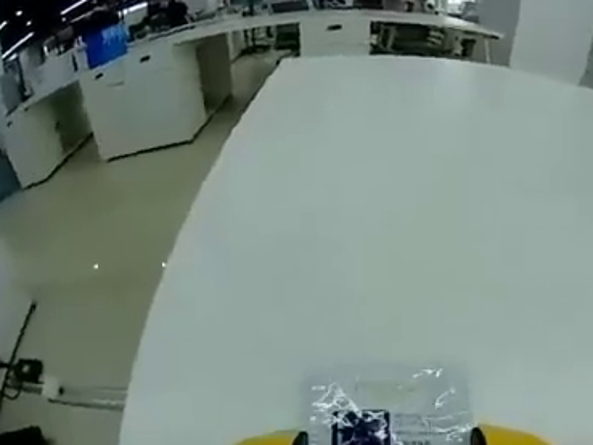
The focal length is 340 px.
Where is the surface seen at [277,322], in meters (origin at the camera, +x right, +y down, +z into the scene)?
(-0.011, 0.049, 0.164)

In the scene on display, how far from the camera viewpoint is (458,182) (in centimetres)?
22.3

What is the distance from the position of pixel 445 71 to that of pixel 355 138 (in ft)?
0.92

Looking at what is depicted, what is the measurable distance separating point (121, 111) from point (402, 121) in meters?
2.31

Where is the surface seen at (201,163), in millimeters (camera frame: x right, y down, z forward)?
(-620, -389, 2115)

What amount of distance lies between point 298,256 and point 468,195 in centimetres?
12.2

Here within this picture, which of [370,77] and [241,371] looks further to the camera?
[370,77]

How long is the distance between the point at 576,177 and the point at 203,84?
2812 mm

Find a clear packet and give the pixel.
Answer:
(384, 416)

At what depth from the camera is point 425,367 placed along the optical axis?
5.01 inches

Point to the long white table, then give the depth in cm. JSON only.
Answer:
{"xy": [497, 208], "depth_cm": 19.5}

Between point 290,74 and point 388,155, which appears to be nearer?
point 388,155

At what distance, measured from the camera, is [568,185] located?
7.89 inches

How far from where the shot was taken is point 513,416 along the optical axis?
0.321 ft

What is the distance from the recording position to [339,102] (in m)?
0.39

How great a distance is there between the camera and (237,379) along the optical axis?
0.14m

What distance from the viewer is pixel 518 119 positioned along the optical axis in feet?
0.98

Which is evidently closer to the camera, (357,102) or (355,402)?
(355,402)

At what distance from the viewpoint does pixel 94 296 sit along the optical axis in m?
1.39
